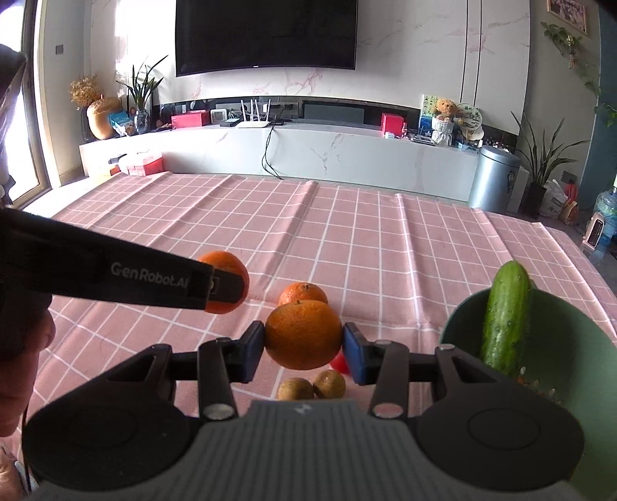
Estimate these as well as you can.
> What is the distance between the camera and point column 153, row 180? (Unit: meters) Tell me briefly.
Roughly 0.580m from the viewpoint.
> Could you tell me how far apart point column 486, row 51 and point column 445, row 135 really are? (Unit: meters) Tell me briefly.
Around 0.718m, point to point.
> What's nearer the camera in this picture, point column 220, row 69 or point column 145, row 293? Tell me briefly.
Should be point column 145, row 293.
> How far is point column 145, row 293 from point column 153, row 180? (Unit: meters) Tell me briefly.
Roughly 0.610m in a straight line.
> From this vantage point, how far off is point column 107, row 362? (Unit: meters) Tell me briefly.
Looks like 0.211m.
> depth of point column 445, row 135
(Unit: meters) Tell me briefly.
1.515m or so.
